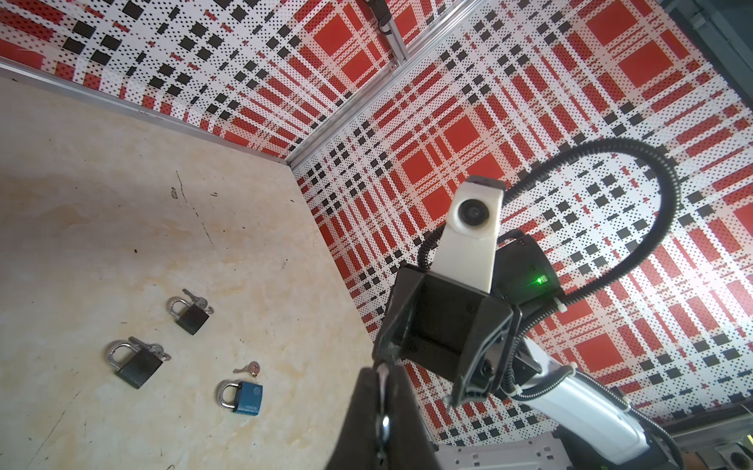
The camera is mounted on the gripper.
With pixel x increasing to the right, is the image centre's x minus the blue padlock's x-coordinate negative or positive?
A. positive B. negative

A

If a hook dragged the small key at (252, 367) horizontally until it lined up with the picture's centre, would it move left or right?
A. right B. left

A

